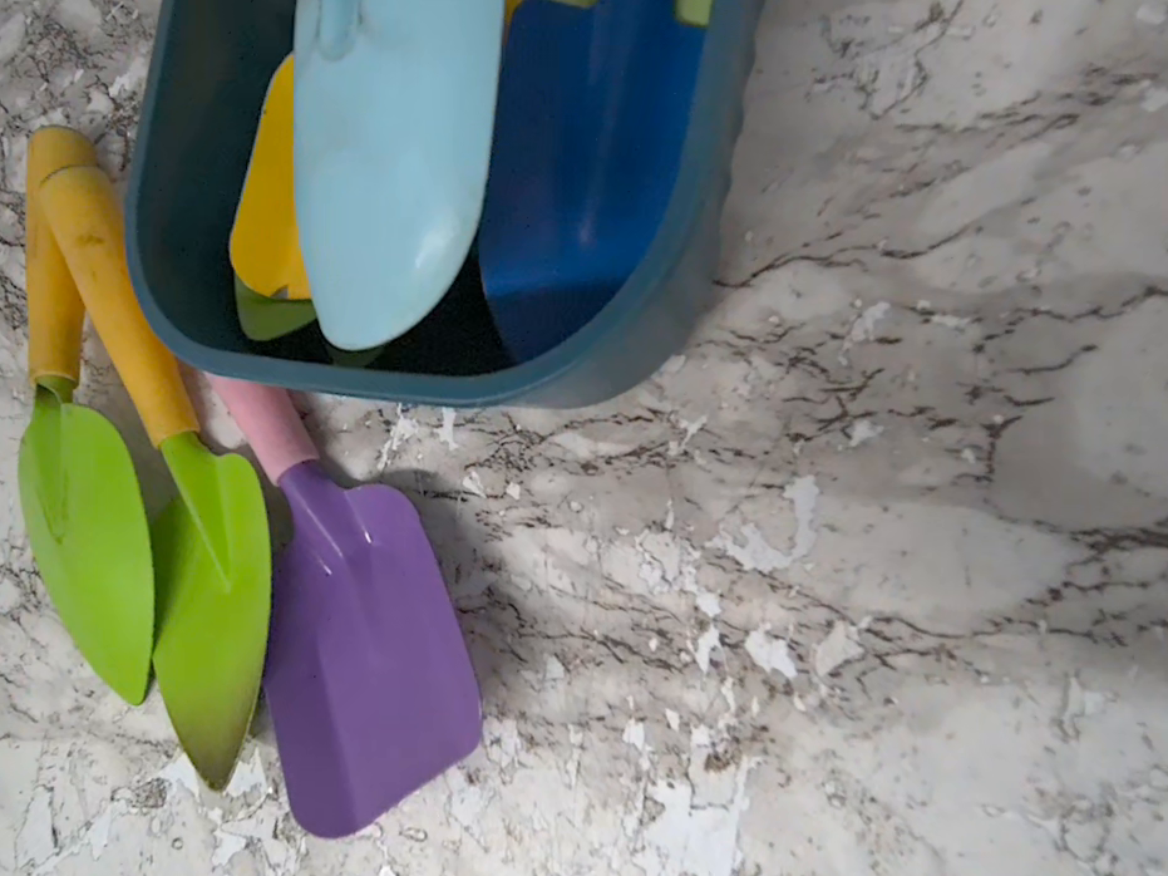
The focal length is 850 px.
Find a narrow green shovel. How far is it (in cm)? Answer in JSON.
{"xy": [212, 547], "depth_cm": 29.1}
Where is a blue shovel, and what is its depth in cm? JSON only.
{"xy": [597, 72], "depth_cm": 21.7}
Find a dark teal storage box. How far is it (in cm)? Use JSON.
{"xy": [187, 113], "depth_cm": 24.6}
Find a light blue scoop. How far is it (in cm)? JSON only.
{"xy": [397, 14], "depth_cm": 16.4}
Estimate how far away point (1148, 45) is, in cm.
18.6
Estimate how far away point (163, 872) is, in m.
0.288
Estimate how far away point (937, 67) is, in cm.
20.6
